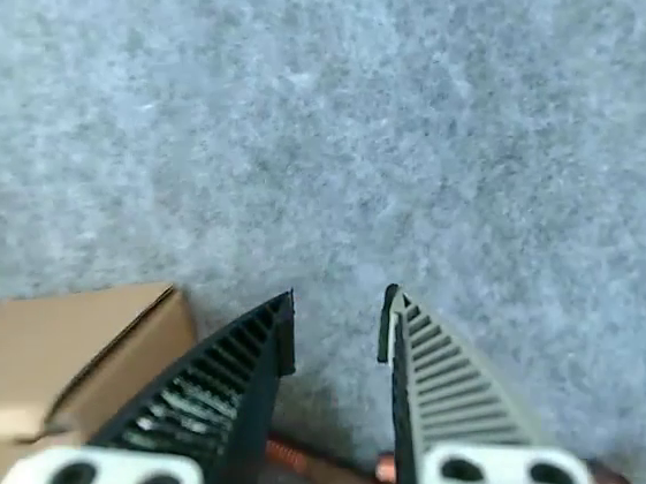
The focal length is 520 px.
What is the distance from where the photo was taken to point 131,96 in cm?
13.9

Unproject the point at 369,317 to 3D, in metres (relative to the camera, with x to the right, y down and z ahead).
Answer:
(0.014, 0.022, 0.155)

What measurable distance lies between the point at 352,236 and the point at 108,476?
8.9 cm

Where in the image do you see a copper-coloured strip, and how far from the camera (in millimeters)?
(308,467), 172 millimeters

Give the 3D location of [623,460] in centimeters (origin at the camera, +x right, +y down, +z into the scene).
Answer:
(9.1, 6.6, 16.2)

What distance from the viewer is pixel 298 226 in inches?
5.78

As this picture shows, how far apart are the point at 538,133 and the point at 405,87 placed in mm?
35

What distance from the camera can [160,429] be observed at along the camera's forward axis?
8.5 cm

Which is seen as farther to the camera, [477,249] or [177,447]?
[477,249]

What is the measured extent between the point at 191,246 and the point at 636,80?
0.123m

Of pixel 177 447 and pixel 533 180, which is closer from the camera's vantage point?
pixel 177 447

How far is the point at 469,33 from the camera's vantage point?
123 millimetres

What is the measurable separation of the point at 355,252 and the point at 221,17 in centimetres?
7.1

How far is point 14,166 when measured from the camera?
0.152 meters

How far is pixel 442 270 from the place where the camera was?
0.480ft

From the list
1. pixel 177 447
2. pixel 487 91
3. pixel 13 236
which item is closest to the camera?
pixel 177 447

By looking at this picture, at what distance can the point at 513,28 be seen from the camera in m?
0.121

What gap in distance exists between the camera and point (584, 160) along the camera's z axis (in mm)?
131
